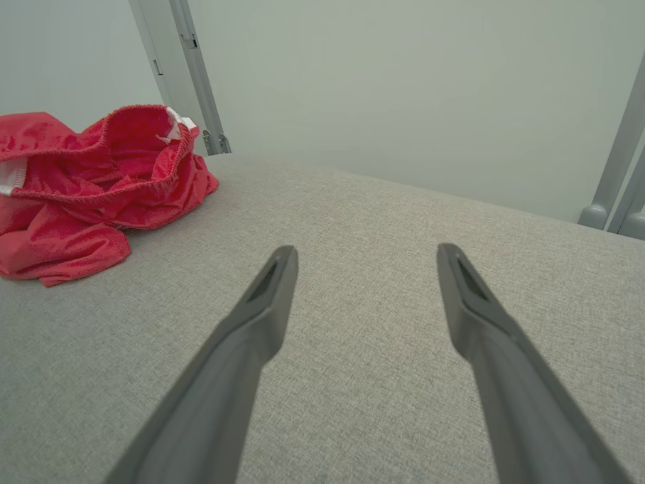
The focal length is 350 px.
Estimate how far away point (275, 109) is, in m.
0.911
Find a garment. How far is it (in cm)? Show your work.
Position in the image: (74, 186)
Endpoints: (89, 127), (108, 266)
Size in the image = √((108 - 89)² + (266 - 127)²) = 140 px
Actual size ≈ 14.4 cm
Depth = focal length · actual size / size in the image = 350 · 14.4 / 140 = 36.0 cm
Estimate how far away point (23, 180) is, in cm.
31.0
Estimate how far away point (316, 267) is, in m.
0.312
